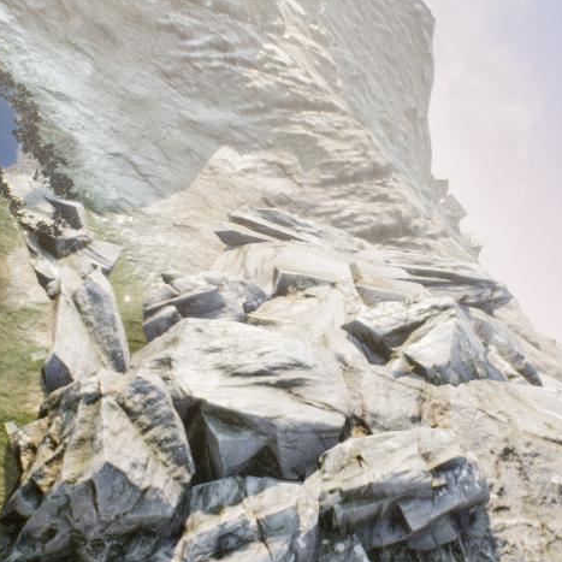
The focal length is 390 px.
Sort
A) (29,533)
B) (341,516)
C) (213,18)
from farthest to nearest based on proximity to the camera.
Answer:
(213,18)
(341,516)
(29,533)

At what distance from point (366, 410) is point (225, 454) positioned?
467cm

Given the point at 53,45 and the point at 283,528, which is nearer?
the point at 283,528

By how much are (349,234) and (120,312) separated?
2064 centimetres

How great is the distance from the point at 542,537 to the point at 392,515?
3.88 m

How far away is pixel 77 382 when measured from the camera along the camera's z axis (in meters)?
9.14

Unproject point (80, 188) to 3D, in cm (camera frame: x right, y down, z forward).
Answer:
(-841, -402, 1688)

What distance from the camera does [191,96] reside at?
2832 cm

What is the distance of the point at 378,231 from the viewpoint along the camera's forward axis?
34149 millimetres

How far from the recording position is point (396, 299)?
19.3m

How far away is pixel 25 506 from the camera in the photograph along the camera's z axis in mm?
7755

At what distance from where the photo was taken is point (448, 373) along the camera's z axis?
13.9m

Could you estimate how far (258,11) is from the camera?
40.4 meters

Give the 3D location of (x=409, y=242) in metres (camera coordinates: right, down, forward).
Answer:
(12.37, -3.75, 35.43)

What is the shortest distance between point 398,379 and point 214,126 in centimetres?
2285

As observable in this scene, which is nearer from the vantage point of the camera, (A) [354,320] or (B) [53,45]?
(A) [354,320]

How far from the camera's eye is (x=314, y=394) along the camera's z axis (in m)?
12.5

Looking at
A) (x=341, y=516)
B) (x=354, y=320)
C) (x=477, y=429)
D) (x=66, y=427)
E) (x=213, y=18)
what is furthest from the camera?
(x=213, y=18)

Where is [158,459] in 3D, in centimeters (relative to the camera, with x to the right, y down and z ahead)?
(-259, 380, 906)

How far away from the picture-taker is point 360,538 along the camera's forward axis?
9.39m

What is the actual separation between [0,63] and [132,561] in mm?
20193

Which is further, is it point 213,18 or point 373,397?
point 213,18

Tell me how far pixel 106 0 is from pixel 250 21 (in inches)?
715
